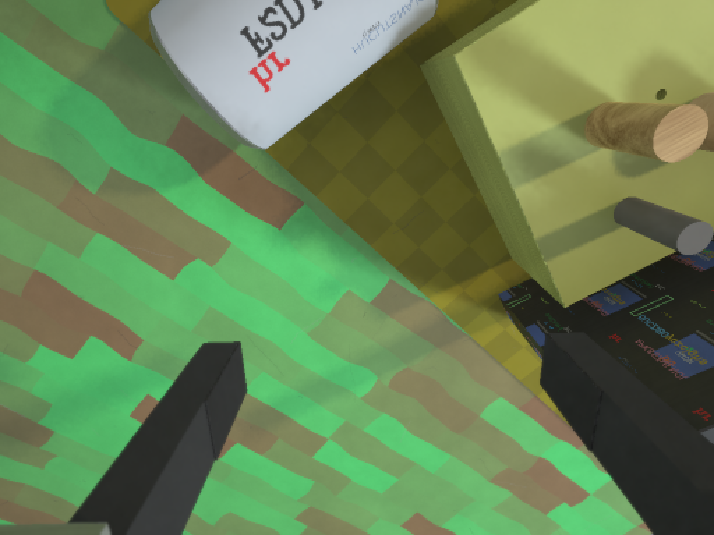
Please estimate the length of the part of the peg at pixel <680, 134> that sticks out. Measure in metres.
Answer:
approx. 0.042m
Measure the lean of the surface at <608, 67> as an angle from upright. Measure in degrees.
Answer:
approx. 90°
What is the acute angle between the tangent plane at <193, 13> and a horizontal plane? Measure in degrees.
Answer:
approx. 30°
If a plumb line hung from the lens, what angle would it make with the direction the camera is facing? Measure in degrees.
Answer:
approx. 24°
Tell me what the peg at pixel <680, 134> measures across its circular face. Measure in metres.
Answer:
approx. 0.019m
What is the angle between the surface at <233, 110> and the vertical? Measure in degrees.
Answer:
approx. 63°
